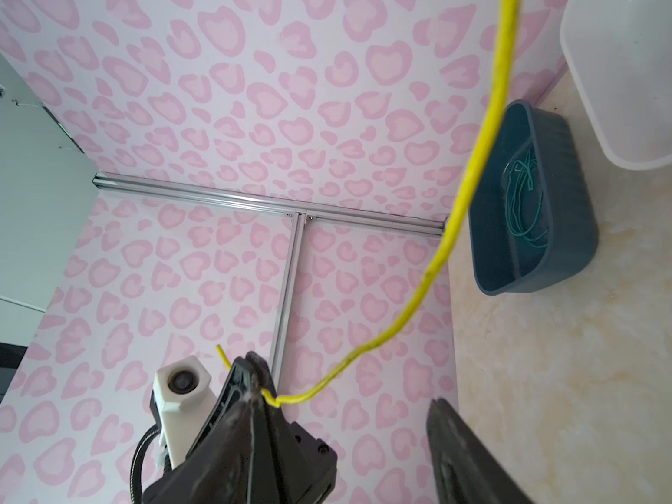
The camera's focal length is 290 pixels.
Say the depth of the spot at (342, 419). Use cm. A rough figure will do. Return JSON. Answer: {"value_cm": 65}
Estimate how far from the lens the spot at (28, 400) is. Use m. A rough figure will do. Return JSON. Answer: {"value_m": 0.62}
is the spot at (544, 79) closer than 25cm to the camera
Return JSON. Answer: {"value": false}
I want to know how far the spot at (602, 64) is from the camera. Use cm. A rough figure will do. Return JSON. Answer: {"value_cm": 30}
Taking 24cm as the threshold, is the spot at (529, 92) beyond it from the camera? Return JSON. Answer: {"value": true}
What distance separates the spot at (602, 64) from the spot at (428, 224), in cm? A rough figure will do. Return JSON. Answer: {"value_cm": 53}
